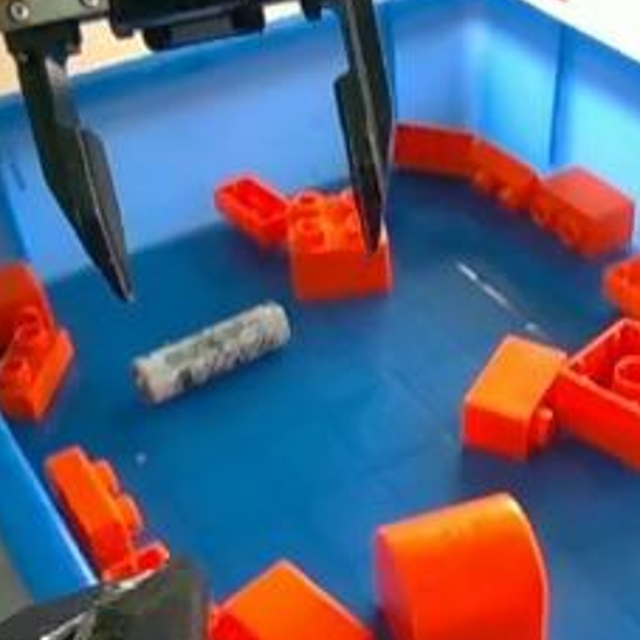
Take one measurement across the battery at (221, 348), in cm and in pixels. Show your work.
Physical size: about 4.6 cm
Endpoints: (139, 385), (286, 319)
Size in pixels = sqrt((286 - 139)^2 + (385 - 319)^2) = 161 px
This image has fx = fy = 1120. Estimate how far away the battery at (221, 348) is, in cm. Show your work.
Depth = focal length * physical size / size in pixels = 1120 * 4.6 / 161 = 32.0 cm
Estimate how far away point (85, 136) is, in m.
0.30
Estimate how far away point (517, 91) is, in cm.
38.7
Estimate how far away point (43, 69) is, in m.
0.28
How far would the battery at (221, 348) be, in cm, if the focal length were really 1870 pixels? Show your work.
Depth = focal length * physical size / size in pixels = 1870 * 4.6 / 161 = 53.4 cm
